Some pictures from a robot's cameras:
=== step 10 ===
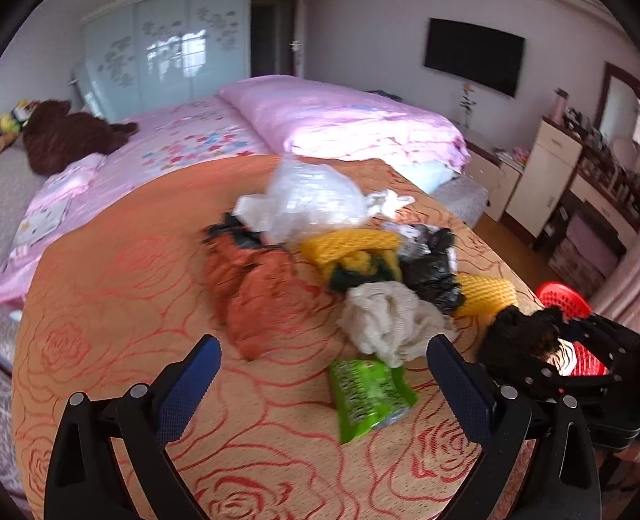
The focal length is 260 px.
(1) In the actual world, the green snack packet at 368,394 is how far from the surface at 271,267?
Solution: around 11.8 cm
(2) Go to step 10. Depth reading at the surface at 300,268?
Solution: around 23.5 cm
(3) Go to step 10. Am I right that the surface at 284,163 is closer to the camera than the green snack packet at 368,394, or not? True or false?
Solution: false
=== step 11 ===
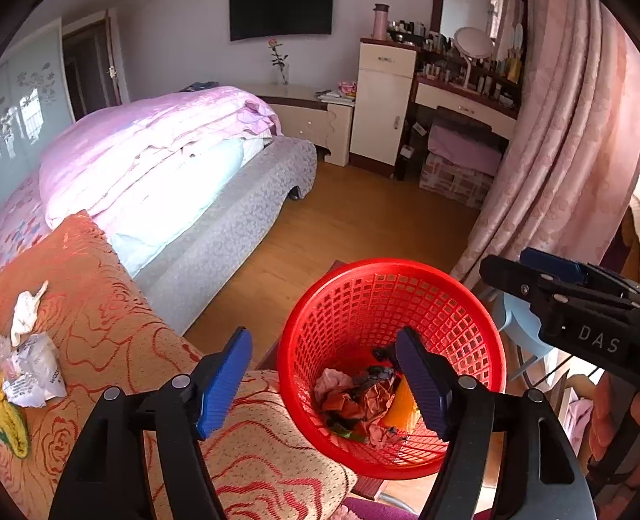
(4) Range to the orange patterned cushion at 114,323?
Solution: around 14.4 cm
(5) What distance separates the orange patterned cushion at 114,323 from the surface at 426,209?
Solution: around 135.0 cm
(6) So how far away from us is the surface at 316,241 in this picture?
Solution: around 106.4 cm
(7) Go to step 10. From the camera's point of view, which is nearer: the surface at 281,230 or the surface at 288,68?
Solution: the surface at 281,230
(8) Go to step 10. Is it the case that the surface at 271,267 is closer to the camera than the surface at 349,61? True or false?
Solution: true
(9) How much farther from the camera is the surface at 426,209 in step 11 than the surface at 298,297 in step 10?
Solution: 103.3 cm
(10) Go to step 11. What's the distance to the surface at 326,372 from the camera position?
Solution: around 31.0 cm
